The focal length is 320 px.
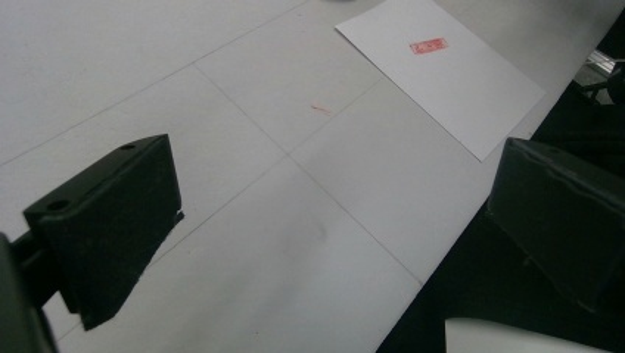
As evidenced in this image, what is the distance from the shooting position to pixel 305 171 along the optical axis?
0.193m

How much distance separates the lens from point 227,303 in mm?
155

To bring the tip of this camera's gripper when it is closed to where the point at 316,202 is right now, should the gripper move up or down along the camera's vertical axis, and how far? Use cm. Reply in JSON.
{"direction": "down", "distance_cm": 1.9}

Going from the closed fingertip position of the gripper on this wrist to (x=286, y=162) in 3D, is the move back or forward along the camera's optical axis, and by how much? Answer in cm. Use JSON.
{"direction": "forward", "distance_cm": 8.5}

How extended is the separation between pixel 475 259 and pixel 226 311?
0.535 ft

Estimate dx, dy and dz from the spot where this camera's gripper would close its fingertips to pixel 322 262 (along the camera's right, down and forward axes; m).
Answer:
(0.000, 0.051, 0.064)

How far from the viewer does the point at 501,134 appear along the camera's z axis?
233 millimetres

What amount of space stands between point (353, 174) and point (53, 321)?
162 mm

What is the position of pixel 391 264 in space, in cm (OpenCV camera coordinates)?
(4.4, 4.9, 17.8)

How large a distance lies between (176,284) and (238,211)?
4.7 centimetres

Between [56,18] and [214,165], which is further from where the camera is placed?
[56,18]

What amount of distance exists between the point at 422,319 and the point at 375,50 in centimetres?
19.1

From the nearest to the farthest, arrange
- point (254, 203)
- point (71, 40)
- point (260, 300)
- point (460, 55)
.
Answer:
1. point (260, 300)
2. point (254, 203)
3. point (71, 40)
4. point (460, 55)

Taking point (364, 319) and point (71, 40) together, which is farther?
point (71, 40)

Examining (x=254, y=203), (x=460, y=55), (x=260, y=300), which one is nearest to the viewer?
(x=260, y=300)

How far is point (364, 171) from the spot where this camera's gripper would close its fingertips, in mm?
96

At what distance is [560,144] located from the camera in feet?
0.832

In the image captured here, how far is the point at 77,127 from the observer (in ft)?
0.589

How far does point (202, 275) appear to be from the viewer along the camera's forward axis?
0.158 m

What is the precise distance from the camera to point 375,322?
163mm

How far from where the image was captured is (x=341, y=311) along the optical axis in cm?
16.3

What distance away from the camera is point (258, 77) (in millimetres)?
217

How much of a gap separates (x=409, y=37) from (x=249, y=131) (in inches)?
6.25

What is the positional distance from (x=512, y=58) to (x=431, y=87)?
0.094 metres

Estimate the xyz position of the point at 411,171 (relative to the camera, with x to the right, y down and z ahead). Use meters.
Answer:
(0.064, -0.003, 0.206)

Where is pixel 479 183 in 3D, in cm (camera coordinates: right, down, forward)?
(11.1, 0.4, 21.2)

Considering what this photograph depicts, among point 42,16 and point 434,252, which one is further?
point 42,16
